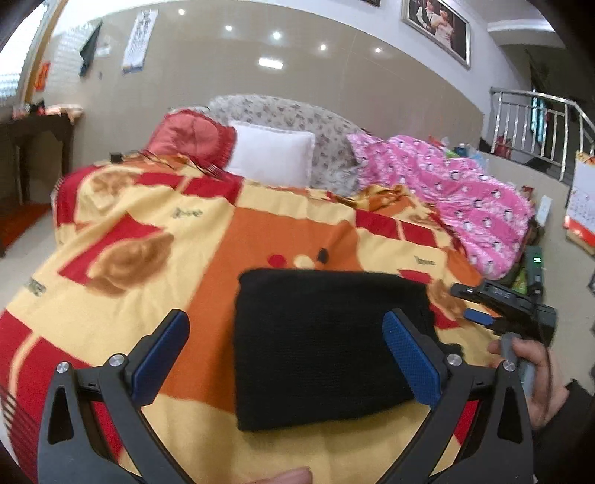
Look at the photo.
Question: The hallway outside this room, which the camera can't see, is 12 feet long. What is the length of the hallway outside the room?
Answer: 12 feet

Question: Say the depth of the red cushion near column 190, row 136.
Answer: 871 mm

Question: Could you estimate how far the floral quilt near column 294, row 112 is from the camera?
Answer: 1047 mm

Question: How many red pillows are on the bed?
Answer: One red pillow

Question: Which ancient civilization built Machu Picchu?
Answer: The Inca

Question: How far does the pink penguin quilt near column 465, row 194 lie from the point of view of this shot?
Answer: 843 mm

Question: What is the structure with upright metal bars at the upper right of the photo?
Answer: A railing

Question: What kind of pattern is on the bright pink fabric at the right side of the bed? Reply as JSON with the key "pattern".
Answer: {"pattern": "small cartoon characters"}

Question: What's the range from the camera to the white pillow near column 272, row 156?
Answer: 932 mm

